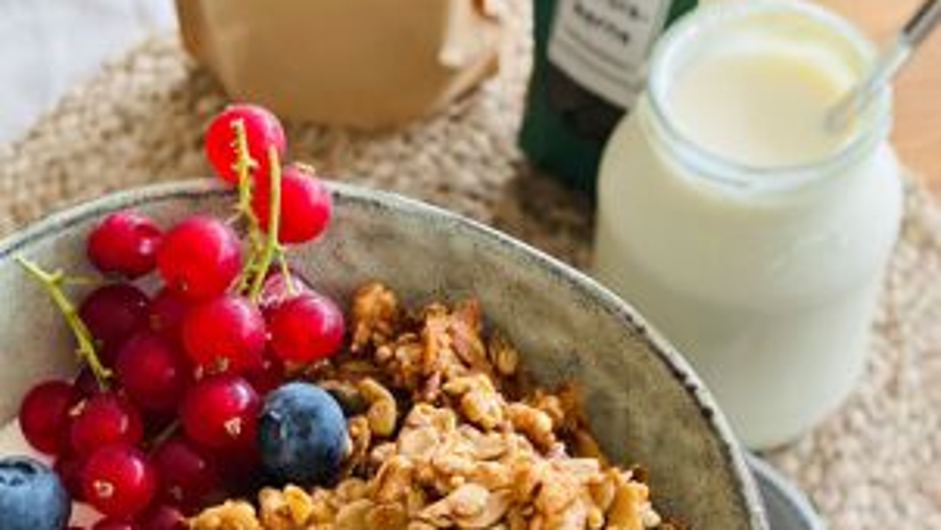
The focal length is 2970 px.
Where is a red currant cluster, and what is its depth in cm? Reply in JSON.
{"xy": [176, 356], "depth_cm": 44.7}
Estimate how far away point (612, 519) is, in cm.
41.9
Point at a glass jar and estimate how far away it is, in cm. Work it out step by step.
Pixel: (755, 210)
Opposite edges: (740, 1), (768, 447)
Span in pixels = √((768 - 740)² + (447 - 1)²) = 447 px
Physical span ≈ 8.2 cm
Depth = focal length · physical span / span in pixels = 2970 · 8.2 / 447 = 54.5 cm
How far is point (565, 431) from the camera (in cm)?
44.4
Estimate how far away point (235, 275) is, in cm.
44.5
